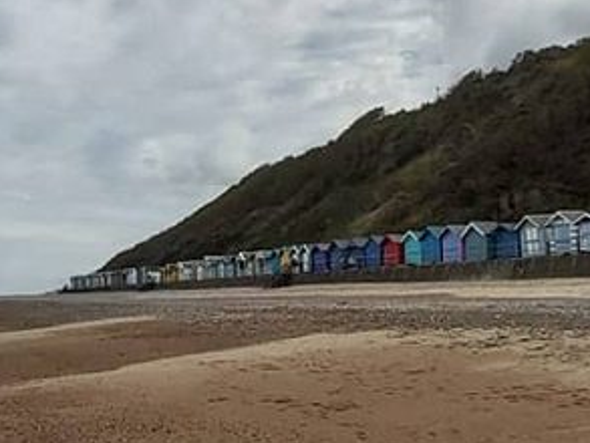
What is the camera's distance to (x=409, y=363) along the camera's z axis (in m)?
12.9

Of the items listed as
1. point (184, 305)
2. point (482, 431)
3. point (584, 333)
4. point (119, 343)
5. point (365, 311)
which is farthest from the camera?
point (184, 305)

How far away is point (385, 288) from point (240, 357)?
38372 millimetres

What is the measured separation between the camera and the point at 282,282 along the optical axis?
78424mm

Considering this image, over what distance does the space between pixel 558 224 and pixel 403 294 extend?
17220mm

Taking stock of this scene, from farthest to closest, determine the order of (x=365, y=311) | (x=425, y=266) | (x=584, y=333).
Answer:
(x=425, y=266) > (x=365, y=311) > (x=584, y=333)

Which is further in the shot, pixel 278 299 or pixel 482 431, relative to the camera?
pixel 278 299

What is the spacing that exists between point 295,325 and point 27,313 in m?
34.7

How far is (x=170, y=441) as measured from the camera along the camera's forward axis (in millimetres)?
8342

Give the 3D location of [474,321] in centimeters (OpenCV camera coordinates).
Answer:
(347, 196, 2027)

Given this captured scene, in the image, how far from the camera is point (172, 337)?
73.3ft

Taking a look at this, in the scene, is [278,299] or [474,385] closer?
[474,385]

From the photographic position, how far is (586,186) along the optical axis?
249 ft

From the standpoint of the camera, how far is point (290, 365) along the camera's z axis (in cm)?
1357

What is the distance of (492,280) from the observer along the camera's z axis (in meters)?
50.6

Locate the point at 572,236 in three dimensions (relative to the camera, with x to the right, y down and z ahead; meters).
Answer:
(14.55, 0.81, 55.38)

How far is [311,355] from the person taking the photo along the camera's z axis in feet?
48.5

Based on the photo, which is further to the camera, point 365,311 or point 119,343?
point 365,311

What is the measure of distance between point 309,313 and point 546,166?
56.4 meters

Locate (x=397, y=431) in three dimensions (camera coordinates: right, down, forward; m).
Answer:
(0.82, 1.71, 8.29)

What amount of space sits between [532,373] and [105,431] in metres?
4.71

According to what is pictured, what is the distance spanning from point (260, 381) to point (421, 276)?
48.2 meters

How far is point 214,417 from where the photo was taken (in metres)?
9.48
